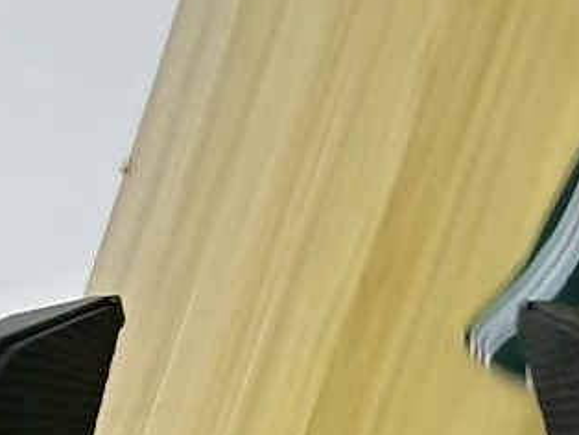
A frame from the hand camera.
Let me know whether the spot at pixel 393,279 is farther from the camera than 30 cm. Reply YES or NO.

NO.

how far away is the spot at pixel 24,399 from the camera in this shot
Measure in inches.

2.7 in.

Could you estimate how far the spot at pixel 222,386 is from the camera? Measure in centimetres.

30.9 cm.

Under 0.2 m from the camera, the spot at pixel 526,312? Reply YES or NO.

YES.

